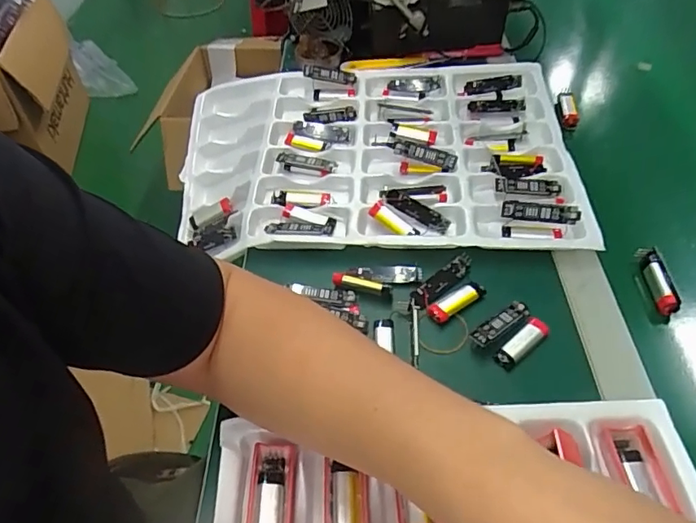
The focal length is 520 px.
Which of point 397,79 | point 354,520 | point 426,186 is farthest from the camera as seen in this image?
point 397,79

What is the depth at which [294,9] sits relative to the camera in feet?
2.301

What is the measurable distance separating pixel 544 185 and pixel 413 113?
19.4 centimetres

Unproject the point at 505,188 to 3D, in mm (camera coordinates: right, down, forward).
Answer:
(165, -76, 545)

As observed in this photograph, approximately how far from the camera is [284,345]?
0.320m

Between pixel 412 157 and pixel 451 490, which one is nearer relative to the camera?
pixel 451 490

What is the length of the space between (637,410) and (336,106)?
0.468 m

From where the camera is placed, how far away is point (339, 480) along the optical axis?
0.347 meters

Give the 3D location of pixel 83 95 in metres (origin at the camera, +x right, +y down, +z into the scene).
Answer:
(-1.202, -0.753, 2.340)

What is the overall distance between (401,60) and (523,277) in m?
0.414

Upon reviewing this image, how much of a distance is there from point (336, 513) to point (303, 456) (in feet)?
0.143

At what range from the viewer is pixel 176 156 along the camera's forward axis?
143.0 centimetres

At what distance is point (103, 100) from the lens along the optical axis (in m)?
2.331

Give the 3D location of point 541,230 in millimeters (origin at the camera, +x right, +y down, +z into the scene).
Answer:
(189, -31, 509)

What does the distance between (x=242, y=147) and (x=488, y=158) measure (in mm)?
294

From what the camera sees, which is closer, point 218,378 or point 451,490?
point 451,490

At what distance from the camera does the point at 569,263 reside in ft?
1.604

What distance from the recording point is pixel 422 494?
0.768 ft

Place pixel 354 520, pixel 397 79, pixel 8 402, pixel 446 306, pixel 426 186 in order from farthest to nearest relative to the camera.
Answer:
pixel 397 79 → pixel 426 186 → pixel 446 306 → pixel 354 520 → pixel 8 402

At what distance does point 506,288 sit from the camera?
0.468 meters

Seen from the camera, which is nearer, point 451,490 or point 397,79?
point 451,490

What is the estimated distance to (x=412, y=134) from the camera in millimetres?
632

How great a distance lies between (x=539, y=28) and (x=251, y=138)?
17.68 inches
